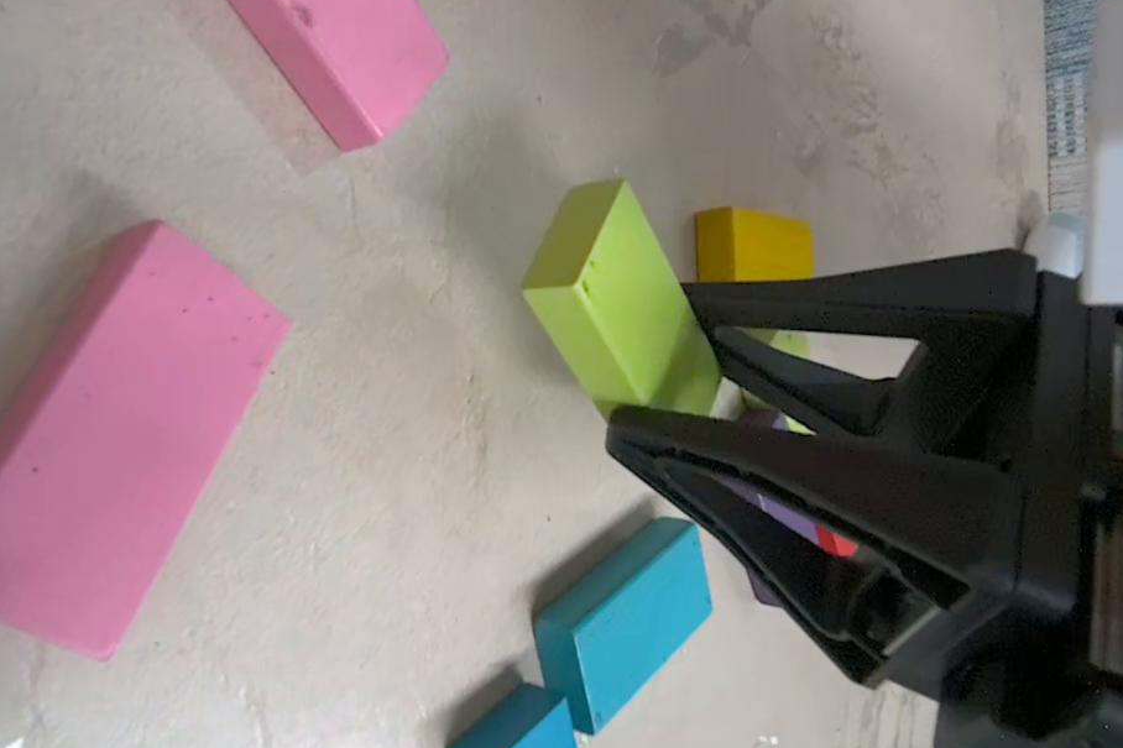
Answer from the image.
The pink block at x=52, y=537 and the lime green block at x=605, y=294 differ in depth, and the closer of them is the pink block.
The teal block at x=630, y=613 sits 217mm from the camera.
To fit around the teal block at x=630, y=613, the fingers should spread 33mm.
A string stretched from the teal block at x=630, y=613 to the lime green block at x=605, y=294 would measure 87mm.
